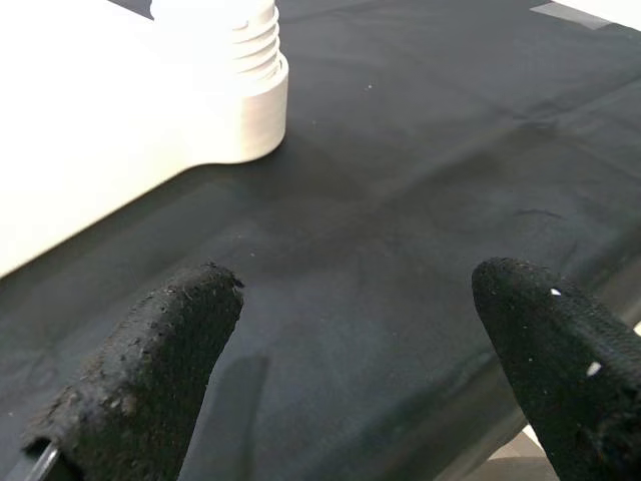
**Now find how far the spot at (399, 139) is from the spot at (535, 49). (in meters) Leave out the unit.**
0.196

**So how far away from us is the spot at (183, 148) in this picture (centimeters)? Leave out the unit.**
21.1

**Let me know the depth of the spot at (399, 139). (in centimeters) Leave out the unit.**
24.8

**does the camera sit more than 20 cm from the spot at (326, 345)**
no

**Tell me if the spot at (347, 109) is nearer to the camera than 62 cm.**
yes

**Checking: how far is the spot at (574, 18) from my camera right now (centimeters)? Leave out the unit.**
39.7

